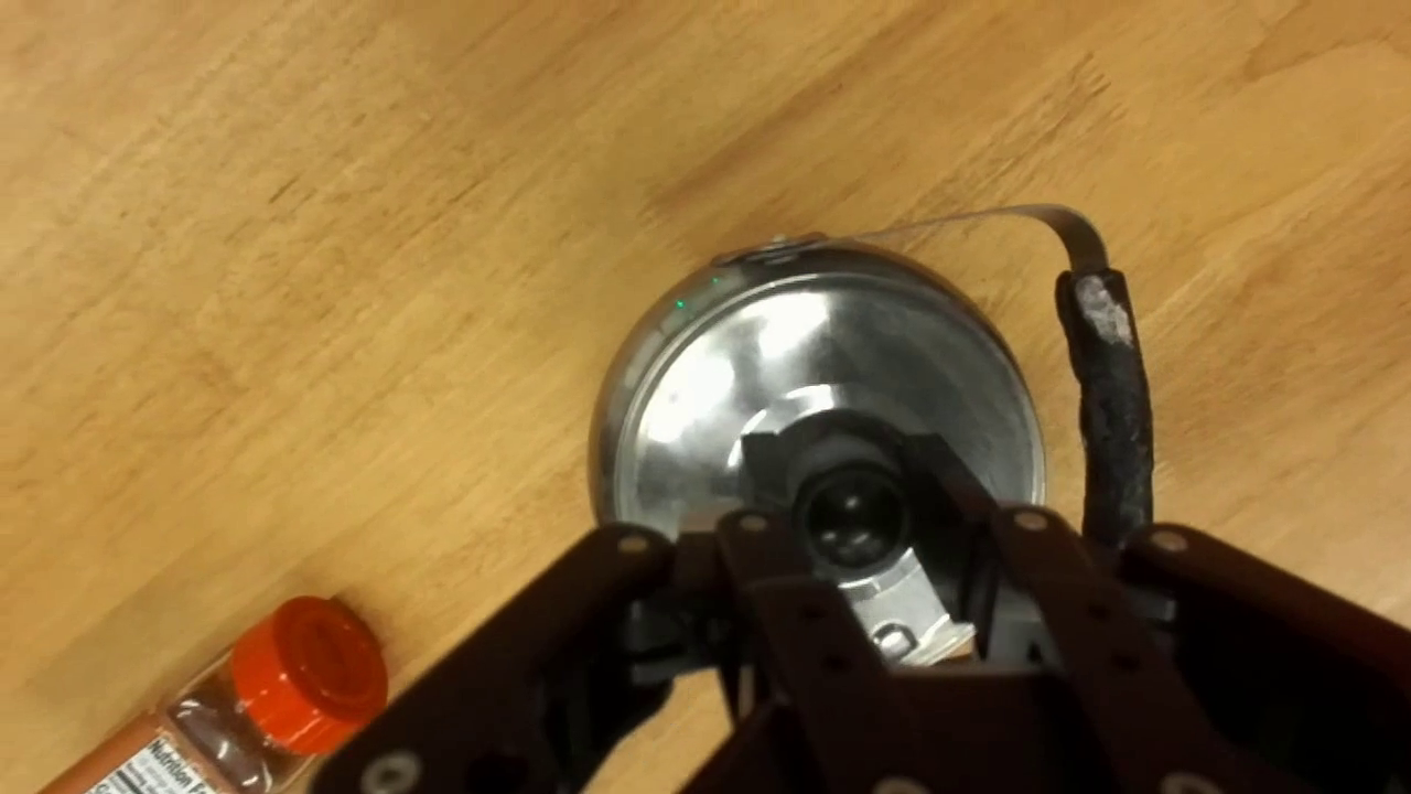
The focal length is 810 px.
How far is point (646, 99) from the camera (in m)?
0.234
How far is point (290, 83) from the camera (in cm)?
23.1
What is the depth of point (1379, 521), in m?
0.255
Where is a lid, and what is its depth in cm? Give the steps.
Location: (305, 660)
Endpoints: (252, 719), (369, 630)
Size in pixels = √((369 − 252)² + (719 − 630)²) = 147 px
Actual size ≈ 3.9 cm
Depth = focal length × actual size ÷ size in pixels = 810 × 3.9 ÷ 147 = 21.5 cm
